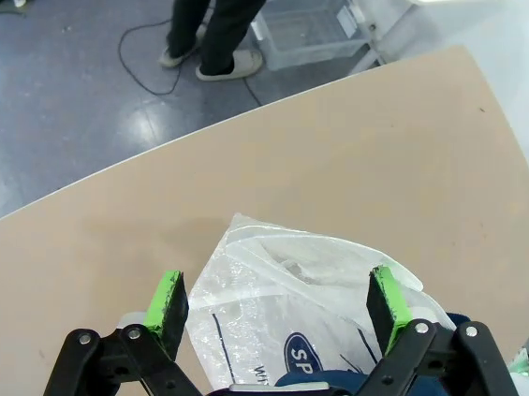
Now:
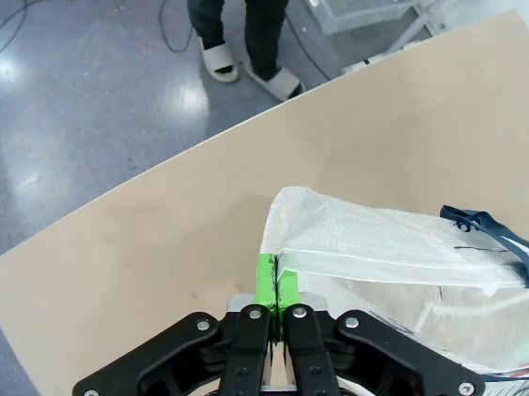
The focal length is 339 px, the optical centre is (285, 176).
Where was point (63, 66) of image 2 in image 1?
[7, 84]
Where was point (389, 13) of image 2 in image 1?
[341, 50]
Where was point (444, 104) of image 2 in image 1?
[350, 156]
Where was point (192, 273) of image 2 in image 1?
[42, 331]
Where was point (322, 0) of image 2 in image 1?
[268, 34]
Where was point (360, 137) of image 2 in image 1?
[234, 195]
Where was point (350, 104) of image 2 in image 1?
[225, 156]
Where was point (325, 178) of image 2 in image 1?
[184, 243]
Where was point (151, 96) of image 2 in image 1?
[85, 124]
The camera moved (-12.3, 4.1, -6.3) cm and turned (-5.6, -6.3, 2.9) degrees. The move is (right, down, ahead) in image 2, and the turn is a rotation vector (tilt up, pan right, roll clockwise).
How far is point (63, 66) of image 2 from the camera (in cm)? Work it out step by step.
Same point in image 1: (7, 84)
Lens distortion: too large to triangulate
Depth by eye: about 124.5 cm
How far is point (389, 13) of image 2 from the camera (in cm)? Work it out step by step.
Same point in image 1: (341, 50)
Lens distortion: too large to triangulate
Depth by eye: about 143.2 cm
